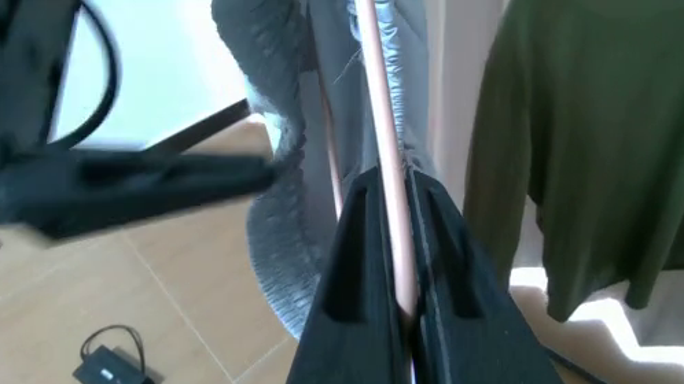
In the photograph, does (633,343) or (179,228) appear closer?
(633,343)

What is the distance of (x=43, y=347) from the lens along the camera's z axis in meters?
1.339

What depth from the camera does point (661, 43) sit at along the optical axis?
497 mm

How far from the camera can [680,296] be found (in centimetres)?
91.4

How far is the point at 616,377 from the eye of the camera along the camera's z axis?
917 millimetres

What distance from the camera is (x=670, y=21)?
0.482m

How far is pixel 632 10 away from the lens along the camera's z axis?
18.52 inches

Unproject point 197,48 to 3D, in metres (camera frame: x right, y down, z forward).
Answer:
(-0.600, -0.596, 1.887)

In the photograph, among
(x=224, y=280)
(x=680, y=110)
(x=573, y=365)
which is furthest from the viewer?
(x=224, y=280)

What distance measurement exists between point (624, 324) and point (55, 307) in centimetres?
162.6

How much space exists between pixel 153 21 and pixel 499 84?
164.7 centimetres

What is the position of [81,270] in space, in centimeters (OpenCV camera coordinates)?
(-88.2, 26.8, 154.3)

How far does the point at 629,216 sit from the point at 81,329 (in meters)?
1.455

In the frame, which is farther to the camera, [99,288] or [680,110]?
[99,288]

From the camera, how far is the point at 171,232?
1.597m

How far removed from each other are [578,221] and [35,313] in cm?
158.9

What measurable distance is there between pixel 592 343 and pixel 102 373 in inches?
48.14

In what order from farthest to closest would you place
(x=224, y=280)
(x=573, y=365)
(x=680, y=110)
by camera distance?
(x=224, y=280) → (x=573, y=365) → (x=680, y=110)

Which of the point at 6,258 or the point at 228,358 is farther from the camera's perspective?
the point at 6,258

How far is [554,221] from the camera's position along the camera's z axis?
651mm

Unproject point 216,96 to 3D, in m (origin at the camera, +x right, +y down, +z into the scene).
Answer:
(-0.569, -0.434, 2.064)

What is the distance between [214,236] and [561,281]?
114.5cm

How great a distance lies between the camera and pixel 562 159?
58.6 cm
